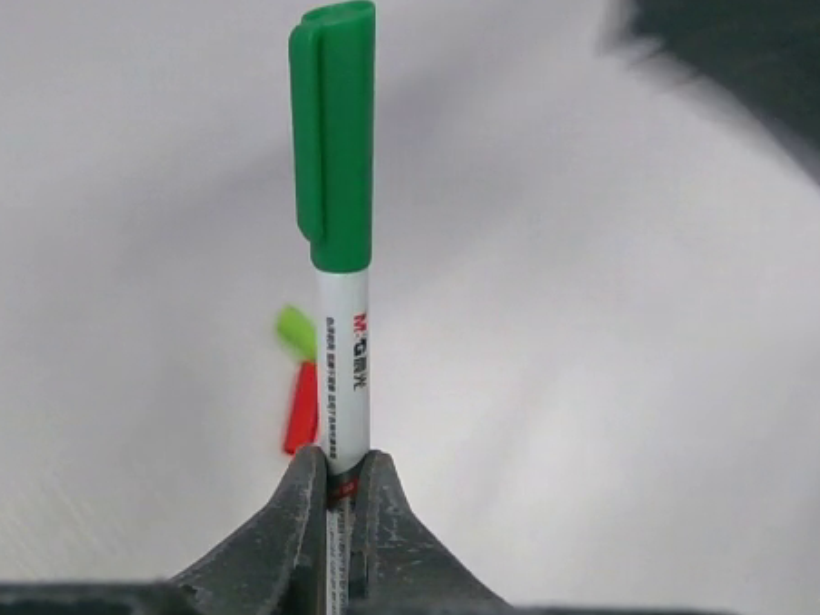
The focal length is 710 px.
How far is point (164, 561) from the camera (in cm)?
27.4
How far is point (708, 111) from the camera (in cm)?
50.4
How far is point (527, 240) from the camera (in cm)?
39.9
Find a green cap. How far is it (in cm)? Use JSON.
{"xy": [332, 44], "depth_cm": 10.5}
